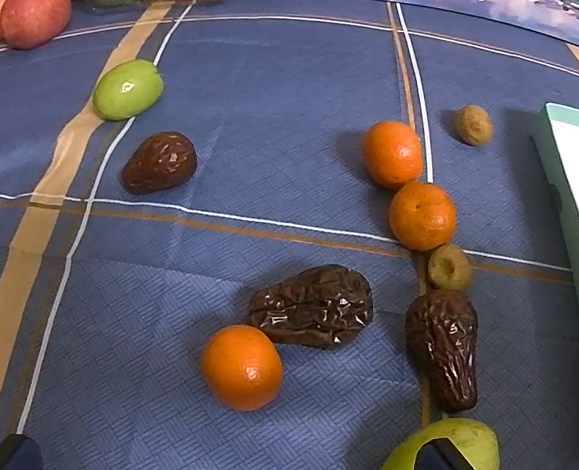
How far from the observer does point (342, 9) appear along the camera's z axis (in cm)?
38.6

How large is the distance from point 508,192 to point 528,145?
2.14 inches

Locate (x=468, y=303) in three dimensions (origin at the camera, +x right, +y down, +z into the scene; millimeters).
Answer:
(79, 27, 184)

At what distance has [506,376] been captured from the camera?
19.3cm

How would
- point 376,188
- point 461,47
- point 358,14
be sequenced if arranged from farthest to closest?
point 358,14 > point 461,47 > point 376,188

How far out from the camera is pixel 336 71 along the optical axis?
32.1cm

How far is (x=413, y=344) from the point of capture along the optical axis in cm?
18.8

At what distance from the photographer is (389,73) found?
0.320m

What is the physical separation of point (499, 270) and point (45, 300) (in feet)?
0.812

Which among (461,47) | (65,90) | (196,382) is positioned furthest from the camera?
(461,47)

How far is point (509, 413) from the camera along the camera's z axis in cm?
18.3

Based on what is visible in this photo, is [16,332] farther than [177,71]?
No

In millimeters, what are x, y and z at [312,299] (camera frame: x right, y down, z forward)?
(10, 27, 188)

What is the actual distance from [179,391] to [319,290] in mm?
77

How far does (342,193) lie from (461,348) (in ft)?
0.370

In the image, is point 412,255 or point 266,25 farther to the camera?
point 266,25

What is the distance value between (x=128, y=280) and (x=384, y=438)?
0.486 ft

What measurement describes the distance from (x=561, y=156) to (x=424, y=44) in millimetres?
165

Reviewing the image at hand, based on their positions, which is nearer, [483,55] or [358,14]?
[483,55]

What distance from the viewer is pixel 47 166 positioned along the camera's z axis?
271mm

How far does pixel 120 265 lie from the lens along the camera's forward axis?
225mm

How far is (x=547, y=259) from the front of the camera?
0.762 ft

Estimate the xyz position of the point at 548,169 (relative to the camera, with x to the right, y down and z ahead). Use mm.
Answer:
(173, -49, 261)
